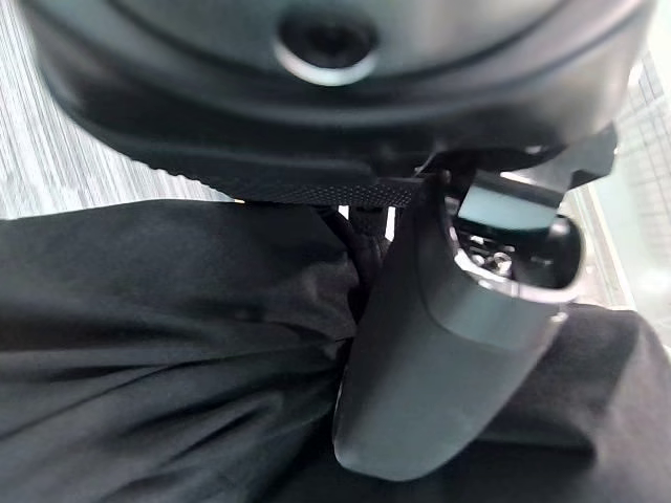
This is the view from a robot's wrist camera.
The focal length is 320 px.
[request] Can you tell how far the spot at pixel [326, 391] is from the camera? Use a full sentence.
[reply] Looking through the camera, the spot at pixel [326, 391] is about 9.6 centimetres away.
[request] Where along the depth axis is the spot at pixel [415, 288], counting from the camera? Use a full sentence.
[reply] The spot at pixel [415, 288] lies at roughly 7.2 centimetres from the camera.
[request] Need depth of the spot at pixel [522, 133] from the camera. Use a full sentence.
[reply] The distance from the camera to the spot at pixel [522, 133] is 5.7 centimetres.
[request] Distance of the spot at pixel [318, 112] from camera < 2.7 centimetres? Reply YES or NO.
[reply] NO
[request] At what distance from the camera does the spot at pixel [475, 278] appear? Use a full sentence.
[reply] Looking through the camera, the spot at pixel [475, 278] is about 6.1 centimetres away.
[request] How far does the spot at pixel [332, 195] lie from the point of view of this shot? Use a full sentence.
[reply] The camera is separated from the spot at pixel [332, 195] by 8.8 centimetres.
